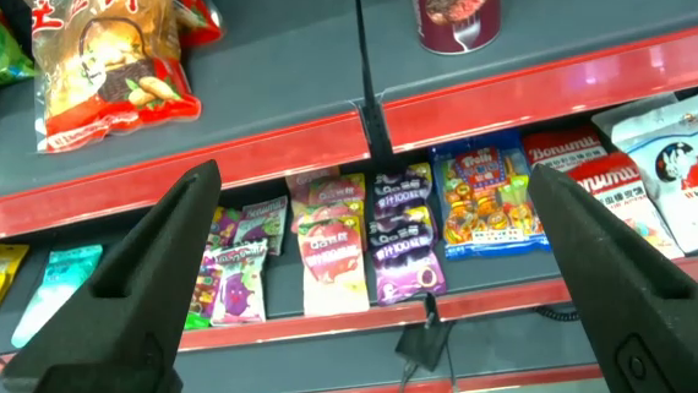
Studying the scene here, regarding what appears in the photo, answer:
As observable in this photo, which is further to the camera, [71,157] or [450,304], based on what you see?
[450,304]

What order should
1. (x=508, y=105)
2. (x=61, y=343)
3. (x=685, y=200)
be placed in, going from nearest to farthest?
(x=61, y=343) < (x=508, y=105) < (x=685, y=200)

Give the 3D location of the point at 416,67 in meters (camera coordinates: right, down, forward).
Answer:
(0.053, -0.101, 0.312)

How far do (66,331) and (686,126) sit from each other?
80.6cm

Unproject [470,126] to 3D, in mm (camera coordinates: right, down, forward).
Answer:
(91, -52, 299)

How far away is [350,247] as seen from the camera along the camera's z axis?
689mm

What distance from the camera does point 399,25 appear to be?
354 mm

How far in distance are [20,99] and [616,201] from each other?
33.09 inches

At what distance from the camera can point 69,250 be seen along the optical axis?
0.924 metres

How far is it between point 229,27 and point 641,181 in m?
0.621

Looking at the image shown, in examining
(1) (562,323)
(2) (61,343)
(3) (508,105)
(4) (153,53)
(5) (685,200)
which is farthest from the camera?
(1) (562,323)

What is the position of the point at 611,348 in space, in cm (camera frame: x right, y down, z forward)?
(6.1, 3.5, 9.2)

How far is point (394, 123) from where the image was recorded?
0.993 feet

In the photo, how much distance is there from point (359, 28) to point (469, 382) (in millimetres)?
882

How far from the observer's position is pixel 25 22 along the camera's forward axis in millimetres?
563

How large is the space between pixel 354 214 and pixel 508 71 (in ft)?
1.515

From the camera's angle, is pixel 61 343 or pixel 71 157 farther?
pixel 71 157

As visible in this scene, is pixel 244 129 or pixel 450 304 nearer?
pixel 244 129

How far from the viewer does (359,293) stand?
26.32 inches

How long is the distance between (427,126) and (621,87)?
137 mm

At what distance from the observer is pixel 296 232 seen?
0.781 metres

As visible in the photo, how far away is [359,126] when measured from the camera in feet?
1.008

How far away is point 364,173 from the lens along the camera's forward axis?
787 millimetres
